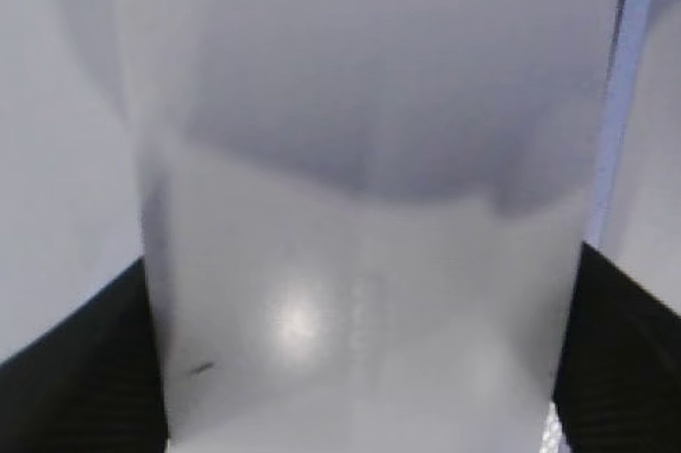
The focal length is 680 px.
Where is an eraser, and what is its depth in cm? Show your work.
Pixel: (369, 111)
Edge pixels: (139, 166), (593, 166)
Size in pixels = 593 - 139 = 454 px
Physical size ~ 6.1 cm
Distance from the camera = focal length * physical size / size in pixels = 680 * 6.1 / 454 = 9.1 cm
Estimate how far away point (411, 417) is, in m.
0.109
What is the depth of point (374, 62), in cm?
8.5
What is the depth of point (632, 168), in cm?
14.3
